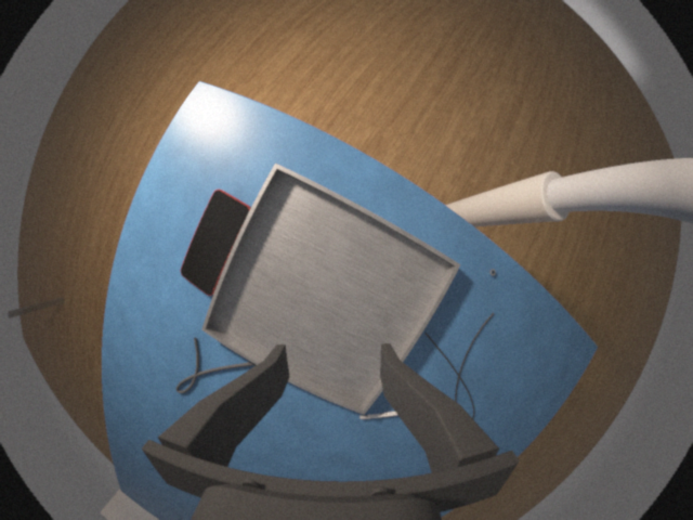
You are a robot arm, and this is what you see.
Prompt: For the point at [356, 146] and the point at [522, 326], which is farther from the camera?
Response: The point at [356, 146], I'd say.

Prompt: I wonder if the point at [483, 132] is further away from the camera than the phone at [213, 241]. (Y/N)
Response: Y

Prompt: How far off is the phone at [213, 241] from the point at [533, 411]?
Response: approx 0.731 m

Prompt: The tray at [325, 288] from the pen at [378, 415], distance?
Response: approx 0.239 m

